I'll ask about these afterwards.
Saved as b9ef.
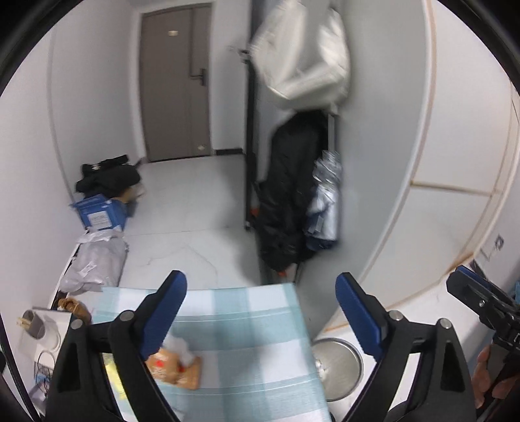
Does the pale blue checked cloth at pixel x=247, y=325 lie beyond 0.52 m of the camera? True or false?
false
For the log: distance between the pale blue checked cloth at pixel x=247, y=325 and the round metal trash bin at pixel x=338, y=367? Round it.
approx 0.41 m
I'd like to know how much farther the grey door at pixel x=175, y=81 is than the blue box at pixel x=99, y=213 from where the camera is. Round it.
Approximately 0.73 m.
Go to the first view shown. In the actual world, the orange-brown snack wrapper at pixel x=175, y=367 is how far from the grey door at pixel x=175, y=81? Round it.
Close to 2.48 m.
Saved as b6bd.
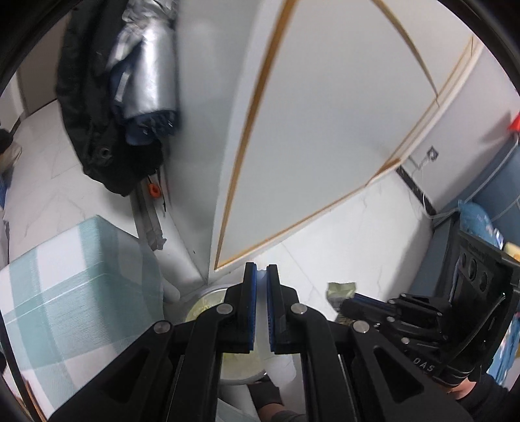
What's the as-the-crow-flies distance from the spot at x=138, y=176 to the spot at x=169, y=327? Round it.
I'd say 0.35 m.
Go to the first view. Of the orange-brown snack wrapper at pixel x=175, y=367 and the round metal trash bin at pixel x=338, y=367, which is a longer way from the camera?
The round metal trash bin is more distant.
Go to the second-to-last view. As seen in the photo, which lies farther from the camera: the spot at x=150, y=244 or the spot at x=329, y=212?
The more distant is the spot at x=150, y=244.
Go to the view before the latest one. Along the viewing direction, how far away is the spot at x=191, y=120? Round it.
Maybe 2.05 m.
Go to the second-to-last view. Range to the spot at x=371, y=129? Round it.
It's 0.31 m away.
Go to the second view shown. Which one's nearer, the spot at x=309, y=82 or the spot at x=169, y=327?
The spot at x=169, y=327 is nearer.
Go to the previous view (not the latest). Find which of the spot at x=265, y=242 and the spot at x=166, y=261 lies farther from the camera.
The spot at x=166, y=261, by depth.
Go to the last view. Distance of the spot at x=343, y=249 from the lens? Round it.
Around 0.76 m.
